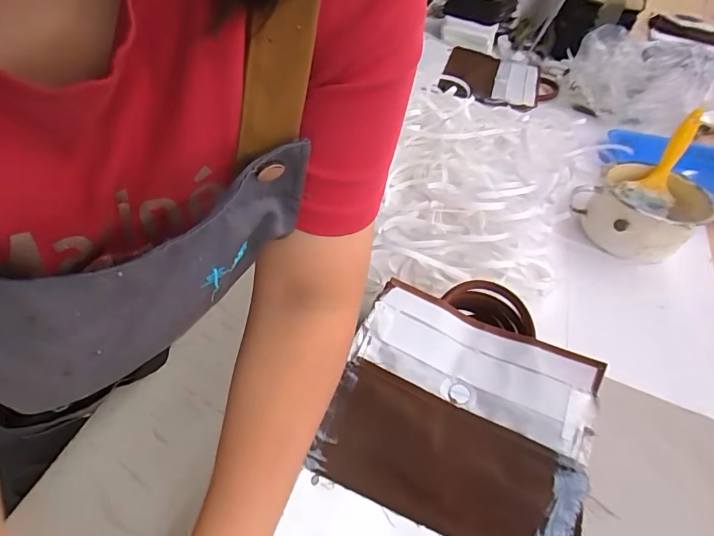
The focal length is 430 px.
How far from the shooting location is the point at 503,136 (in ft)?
2.574

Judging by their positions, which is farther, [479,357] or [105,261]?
[479,357]

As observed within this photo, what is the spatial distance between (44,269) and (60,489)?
1.003ft

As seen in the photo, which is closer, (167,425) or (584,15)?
(167,425)

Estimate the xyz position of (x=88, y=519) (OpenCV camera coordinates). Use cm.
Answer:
(-23.7, 22.1, 36.2)

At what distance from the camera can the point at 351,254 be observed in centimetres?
28.2

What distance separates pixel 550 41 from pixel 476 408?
41.65 inches

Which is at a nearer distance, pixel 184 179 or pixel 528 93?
pixel 184 179

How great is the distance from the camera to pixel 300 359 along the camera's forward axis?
0.293m

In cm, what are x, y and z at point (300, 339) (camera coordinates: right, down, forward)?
(-3.9, 4.8, 29.1)

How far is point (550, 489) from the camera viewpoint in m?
0.408

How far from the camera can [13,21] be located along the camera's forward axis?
14.9 cm

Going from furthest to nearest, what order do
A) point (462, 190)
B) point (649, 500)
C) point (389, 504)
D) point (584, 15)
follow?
1. point (584, 15)
2. point (462, 190)
3. point (649, 500)
4. point (389, 504)

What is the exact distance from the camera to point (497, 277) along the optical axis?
0.601 m

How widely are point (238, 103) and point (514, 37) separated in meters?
1.236

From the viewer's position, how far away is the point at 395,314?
1.550 feet

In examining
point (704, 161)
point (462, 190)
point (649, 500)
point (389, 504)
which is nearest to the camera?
point (389, 504)

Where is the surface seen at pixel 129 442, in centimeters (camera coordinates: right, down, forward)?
(-22.1, 16.9, 40.3)

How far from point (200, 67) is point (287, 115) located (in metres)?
0.042

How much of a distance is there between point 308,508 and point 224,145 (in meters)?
0.323

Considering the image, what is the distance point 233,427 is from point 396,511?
185mm

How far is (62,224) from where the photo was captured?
178 millimetres

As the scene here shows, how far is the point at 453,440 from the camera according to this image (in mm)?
425
